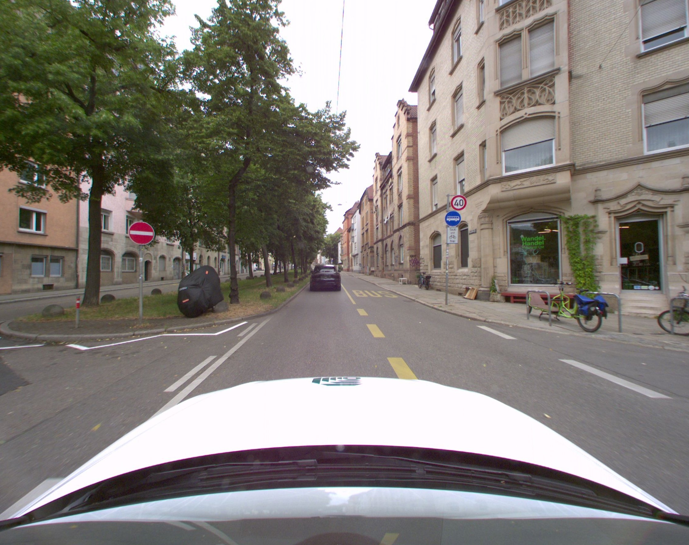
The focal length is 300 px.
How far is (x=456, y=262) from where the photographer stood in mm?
15616

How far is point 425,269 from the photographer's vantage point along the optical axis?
20.4 meters

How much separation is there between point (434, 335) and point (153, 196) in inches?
455

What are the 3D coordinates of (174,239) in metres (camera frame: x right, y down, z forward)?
(-8.62, -1.62, 14.64)

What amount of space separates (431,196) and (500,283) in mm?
8267

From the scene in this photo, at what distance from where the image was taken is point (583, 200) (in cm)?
1109

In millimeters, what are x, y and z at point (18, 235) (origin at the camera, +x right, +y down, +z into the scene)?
(-19448, -2178, 16822)

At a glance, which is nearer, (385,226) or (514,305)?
(514,305)

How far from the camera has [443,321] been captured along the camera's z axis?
863 centimetres

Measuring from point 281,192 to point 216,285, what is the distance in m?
3.53

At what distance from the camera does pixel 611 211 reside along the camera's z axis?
1067 cm

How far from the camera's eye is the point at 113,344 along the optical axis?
6.10 m

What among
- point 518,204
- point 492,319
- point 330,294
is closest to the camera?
point 492,319

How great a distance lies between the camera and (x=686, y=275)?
9.57 meters

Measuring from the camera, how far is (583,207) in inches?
435

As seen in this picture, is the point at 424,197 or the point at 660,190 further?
the point at 424,197

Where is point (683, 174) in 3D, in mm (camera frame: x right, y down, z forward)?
(10435, -2978, 9557)

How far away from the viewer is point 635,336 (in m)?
6.81

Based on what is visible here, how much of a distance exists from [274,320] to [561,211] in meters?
11.3

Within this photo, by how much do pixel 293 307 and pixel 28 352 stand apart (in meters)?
7.07

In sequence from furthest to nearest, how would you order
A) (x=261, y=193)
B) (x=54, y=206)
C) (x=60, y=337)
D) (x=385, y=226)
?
(x=385, y=226), (x=54, y=206), (x=261, y=193), (x=60, y=337)

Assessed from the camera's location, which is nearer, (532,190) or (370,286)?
(532,190)

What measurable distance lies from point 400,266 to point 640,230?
15458 mm
